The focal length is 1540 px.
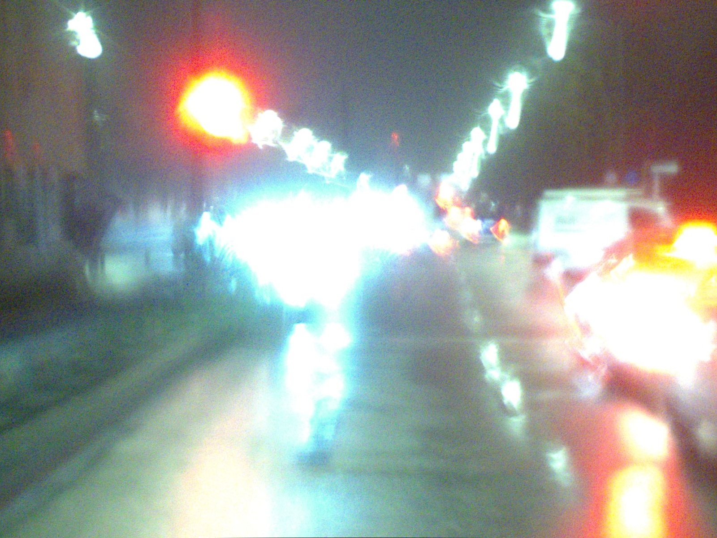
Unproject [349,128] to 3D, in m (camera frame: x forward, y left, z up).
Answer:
(56.95, 0.34, 5.17)

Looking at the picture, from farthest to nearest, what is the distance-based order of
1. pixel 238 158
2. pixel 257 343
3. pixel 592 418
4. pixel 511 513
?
pixel 238 158
pixel 257 343
pixel 592 418
pixel 511 513

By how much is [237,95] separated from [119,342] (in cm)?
718

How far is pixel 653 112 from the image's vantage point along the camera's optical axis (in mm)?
66428

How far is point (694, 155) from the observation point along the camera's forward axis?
59.8 meters

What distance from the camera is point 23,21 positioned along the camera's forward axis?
46.6 feet

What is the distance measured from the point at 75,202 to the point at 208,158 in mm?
7343

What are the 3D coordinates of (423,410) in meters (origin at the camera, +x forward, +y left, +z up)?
(12.36, -0.53, -1.13)

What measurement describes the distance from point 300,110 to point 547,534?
53.5 meters

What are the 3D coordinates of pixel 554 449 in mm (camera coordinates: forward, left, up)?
(10395, -1323, -1213)

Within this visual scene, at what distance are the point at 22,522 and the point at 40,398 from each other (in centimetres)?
436

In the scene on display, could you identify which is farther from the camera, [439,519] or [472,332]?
[472,332]

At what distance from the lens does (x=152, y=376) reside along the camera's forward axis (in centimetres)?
1392

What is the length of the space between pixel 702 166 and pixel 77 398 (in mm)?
50535

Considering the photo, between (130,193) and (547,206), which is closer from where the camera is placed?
(130,193)

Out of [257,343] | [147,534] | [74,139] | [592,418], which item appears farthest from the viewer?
[257,343]

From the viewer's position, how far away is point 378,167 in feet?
186

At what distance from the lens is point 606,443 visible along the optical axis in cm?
1060

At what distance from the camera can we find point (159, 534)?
7565mm

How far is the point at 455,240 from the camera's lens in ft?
201

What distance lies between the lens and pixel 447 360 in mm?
16993

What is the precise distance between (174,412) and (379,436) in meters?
2.13

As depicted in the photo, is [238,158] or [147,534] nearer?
[147,534]
